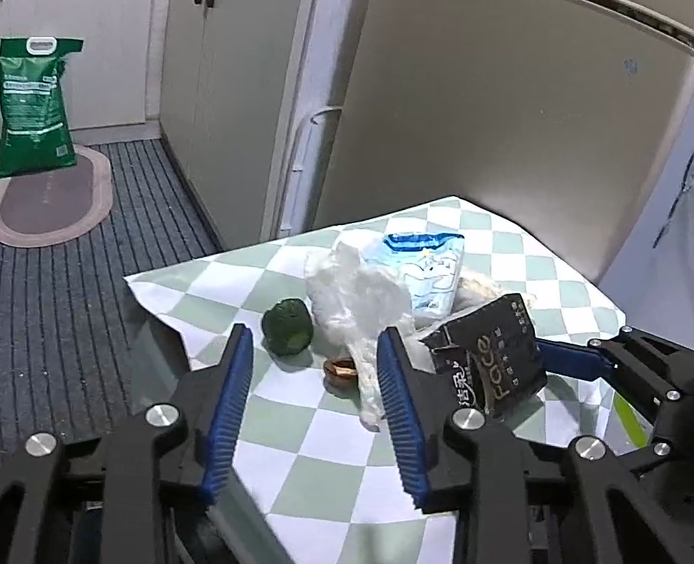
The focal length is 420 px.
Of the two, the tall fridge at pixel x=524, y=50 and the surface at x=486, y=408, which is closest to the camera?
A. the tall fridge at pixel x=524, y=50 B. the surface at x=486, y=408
B

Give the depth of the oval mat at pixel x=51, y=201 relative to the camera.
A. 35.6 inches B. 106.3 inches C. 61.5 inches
A

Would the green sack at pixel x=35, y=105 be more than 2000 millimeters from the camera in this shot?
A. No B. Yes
A

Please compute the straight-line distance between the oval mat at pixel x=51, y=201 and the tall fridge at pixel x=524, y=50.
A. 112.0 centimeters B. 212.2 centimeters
A

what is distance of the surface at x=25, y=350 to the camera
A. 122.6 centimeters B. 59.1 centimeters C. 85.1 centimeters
B

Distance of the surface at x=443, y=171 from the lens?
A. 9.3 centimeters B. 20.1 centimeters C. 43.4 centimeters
C

